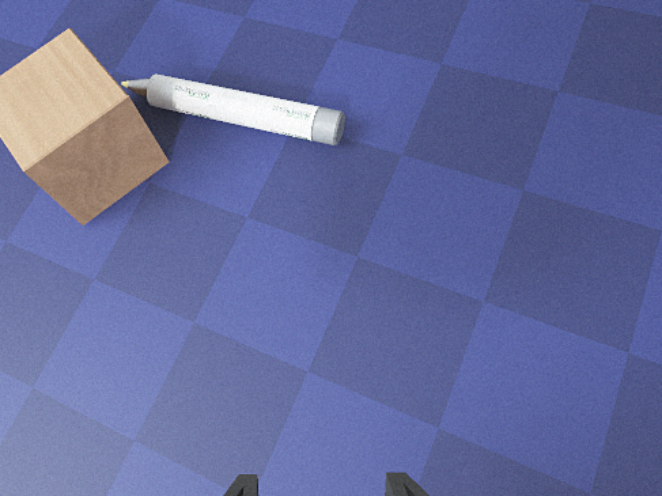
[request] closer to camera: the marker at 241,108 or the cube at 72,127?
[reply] the cube
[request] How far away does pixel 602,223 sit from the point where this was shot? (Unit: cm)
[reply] about 24.5 centimetres
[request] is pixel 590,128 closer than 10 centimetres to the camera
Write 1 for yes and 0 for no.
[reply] 0
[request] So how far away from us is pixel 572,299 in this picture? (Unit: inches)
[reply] about 9.2 inches
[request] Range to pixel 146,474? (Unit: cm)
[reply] about 21.4 centimetres
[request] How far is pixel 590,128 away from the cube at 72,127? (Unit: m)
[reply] about 0.222 metres
